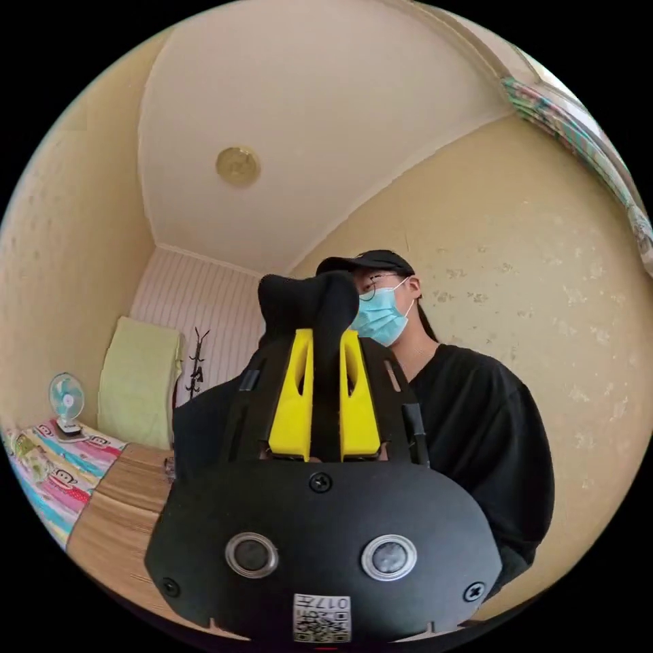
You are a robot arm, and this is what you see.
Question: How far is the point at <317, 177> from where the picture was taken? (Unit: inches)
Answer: Approx. 55.4 inches

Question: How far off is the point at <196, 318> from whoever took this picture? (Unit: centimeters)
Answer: Approx. 232.3 centimeters

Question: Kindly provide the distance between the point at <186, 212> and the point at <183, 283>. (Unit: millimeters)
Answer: Approx. 1049 millimeters

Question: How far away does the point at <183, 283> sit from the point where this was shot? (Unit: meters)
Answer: Approx. 2.262 meters

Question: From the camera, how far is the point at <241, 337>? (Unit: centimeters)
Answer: Approx. 267.5 centimeters

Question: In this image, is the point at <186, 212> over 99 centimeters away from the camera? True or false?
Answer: True

